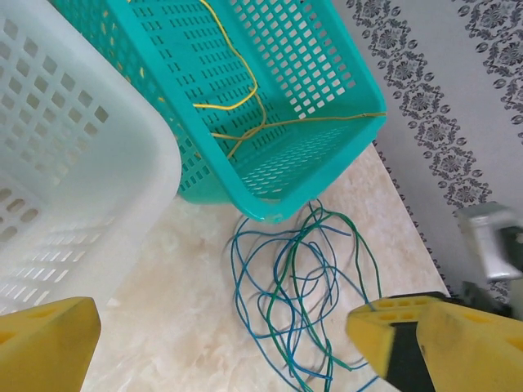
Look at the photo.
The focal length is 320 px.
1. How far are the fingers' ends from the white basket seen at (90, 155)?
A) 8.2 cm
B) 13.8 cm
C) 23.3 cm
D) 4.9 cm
B
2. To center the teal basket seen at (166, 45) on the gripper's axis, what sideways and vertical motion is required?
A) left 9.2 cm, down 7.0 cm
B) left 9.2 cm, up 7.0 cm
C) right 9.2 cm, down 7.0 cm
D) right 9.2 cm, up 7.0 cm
B
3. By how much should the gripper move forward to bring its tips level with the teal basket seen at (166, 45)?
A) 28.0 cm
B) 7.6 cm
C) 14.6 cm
A
